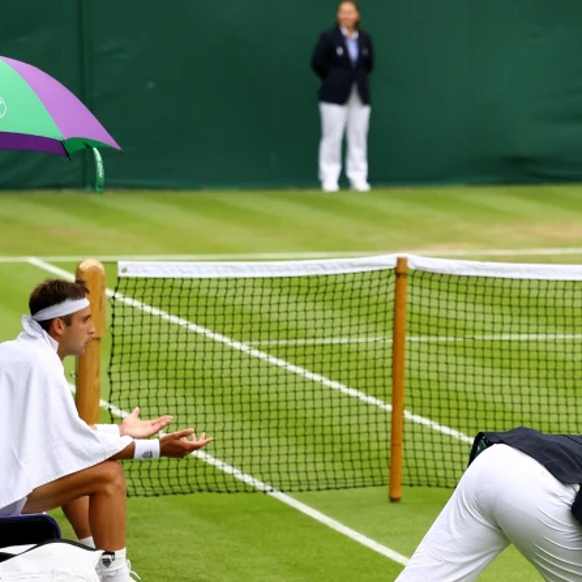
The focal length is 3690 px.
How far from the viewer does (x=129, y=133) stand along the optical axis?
49.4m

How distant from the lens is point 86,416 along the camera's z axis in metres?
19.5

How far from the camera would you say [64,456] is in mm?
15408

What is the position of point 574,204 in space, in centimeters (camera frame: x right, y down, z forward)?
(368, -113, 4795)

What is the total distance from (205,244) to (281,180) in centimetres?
998

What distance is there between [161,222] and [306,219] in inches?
68.7

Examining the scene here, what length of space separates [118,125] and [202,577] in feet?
105

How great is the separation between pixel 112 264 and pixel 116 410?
12979 mm

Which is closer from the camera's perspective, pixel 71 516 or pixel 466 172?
pixel 71 516

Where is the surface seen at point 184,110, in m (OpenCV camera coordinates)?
(-1.44, -2.44, 49.87)

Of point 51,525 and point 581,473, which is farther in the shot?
point 51,525

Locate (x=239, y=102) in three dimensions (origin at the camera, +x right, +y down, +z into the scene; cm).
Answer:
(-70, -256, 5007)

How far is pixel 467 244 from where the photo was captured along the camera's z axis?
40712 millimetres

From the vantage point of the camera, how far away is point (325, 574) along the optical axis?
58.0ft

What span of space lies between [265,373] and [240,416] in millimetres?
2488

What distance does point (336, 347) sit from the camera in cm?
2880

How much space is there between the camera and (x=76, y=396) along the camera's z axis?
64.8 feet

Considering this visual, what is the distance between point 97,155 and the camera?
1635cm

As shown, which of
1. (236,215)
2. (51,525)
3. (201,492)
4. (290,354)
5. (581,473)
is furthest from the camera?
(236,215)

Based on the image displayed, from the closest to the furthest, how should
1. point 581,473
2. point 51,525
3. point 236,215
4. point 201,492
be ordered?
point 581,473, point 51,525, point 201,492, point 236,215

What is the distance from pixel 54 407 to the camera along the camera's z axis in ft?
50.7

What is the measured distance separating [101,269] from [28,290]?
15.4m

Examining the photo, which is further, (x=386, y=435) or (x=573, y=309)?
(x=573, y=309)
